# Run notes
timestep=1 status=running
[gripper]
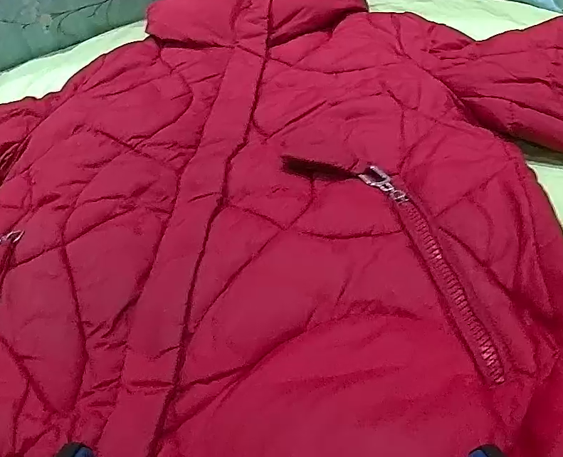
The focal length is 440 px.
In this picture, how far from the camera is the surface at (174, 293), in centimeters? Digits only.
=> 24.9
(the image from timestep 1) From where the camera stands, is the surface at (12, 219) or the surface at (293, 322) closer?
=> surface at (293, 322)
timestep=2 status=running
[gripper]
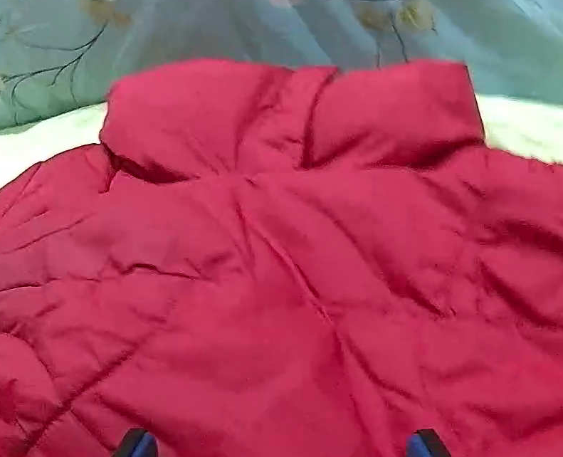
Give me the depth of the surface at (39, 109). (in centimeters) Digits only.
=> 43.1
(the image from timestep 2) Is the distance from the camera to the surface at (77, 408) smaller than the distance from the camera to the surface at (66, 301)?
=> yep
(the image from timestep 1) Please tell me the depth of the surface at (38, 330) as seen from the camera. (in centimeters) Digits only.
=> 24.8
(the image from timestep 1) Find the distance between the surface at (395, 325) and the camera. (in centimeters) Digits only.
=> 19.3
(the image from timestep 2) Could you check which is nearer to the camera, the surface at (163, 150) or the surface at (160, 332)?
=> surface at (160, 332)
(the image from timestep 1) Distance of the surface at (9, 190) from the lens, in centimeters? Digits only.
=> 36.8
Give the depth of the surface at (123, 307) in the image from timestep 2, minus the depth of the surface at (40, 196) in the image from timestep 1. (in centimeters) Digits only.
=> -19.3
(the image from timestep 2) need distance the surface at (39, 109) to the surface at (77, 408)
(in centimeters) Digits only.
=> 41.8
